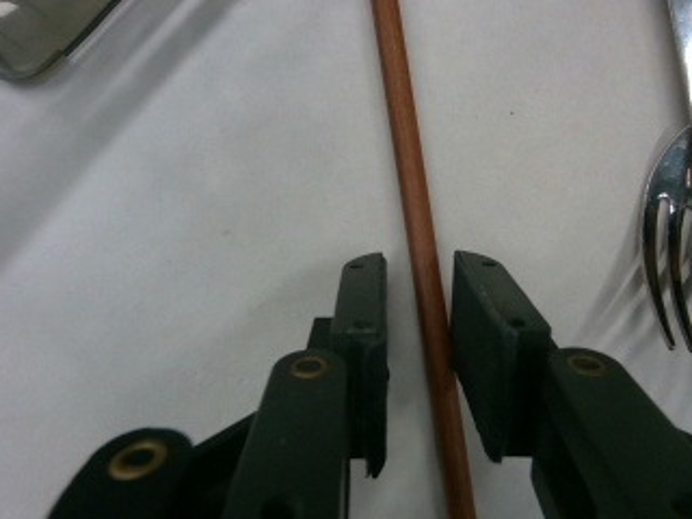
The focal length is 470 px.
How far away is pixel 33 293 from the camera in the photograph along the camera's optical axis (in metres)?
0.116

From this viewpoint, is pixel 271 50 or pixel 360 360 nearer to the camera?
pixel 360 360

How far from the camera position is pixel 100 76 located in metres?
0.125

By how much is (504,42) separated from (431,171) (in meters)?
0.042

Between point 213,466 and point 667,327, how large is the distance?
10.2 cm

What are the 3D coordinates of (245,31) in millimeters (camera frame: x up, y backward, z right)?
(61, -126, -26)

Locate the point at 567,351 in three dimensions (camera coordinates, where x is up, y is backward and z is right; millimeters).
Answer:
(-14, -69, 34)

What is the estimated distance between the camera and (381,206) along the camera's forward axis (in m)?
0.115

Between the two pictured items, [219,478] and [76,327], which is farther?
[76,327]

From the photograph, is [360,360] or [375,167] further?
[375,167]

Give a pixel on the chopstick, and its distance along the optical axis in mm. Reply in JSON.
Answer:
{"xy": [411, 195], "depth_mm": 113}

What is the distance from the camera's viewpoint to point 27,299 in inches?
4.54

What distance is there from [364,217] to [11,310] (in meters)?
0.086

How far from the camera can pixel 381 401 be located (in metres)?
0.073

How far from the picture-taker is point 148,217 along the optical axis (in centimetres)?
11.7

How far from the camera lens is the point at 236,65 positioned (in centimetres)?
12.4

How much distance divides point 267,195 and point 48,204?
0.054m

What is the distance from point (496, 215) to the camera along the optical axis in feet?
0.369
